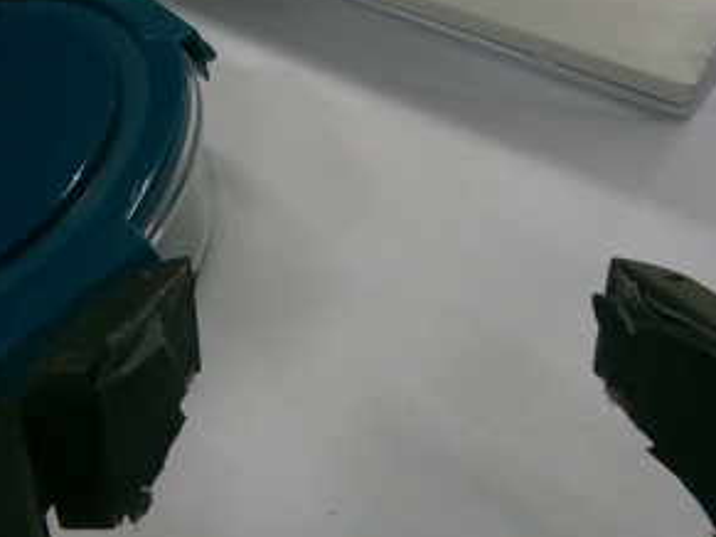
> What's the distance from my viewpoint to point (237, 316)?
roughly 18.9cm
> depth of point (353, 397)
roughly 17.2cm
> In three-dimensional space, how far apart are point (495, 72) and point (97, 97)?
roughly 16.0cm
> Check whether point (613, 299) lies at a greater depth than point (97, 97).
no
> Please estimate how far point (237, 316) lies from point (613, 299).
roughly 13.2cm
